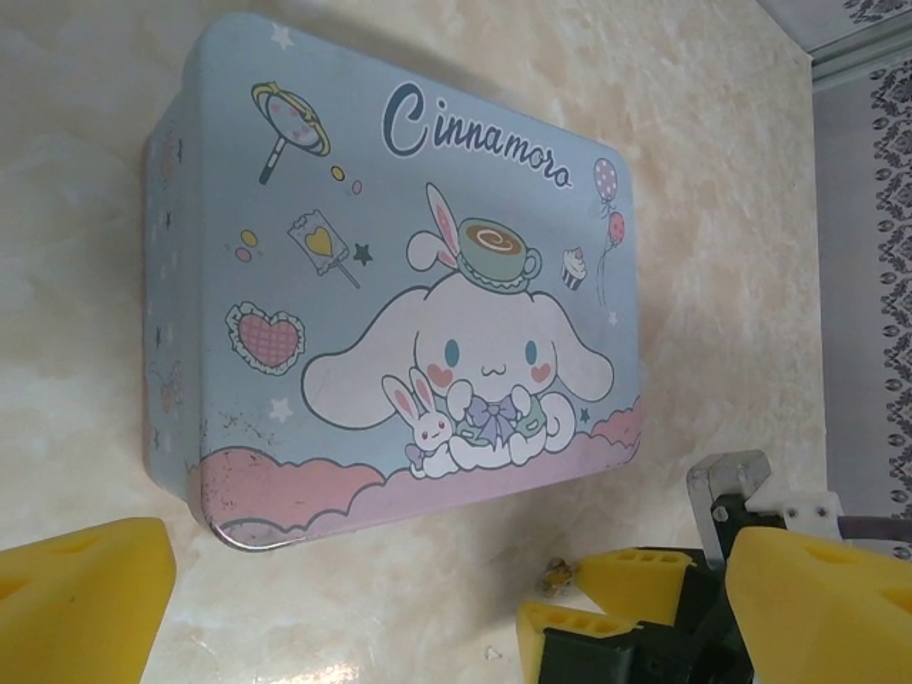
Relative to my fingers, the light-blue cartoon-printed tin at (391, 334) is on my left.
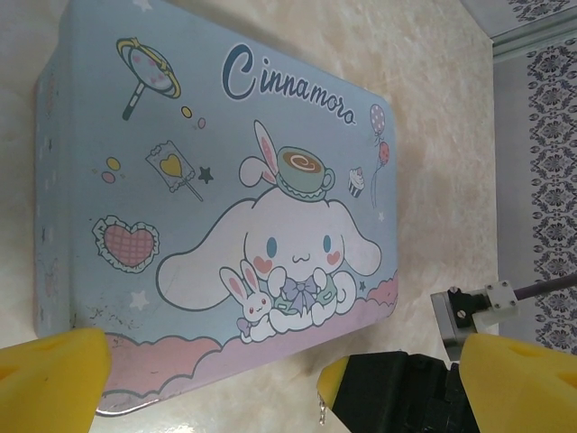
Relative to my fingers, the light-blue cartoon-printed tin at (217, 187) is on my left.
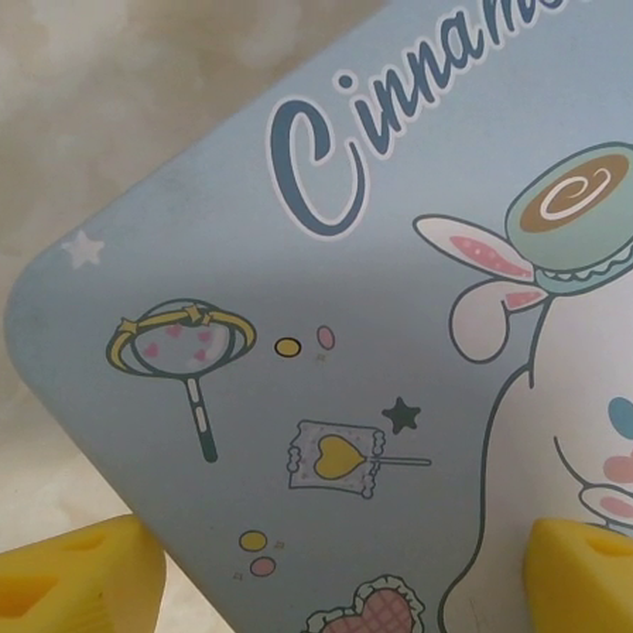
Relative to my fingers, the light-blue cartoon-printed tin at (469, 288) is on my right.
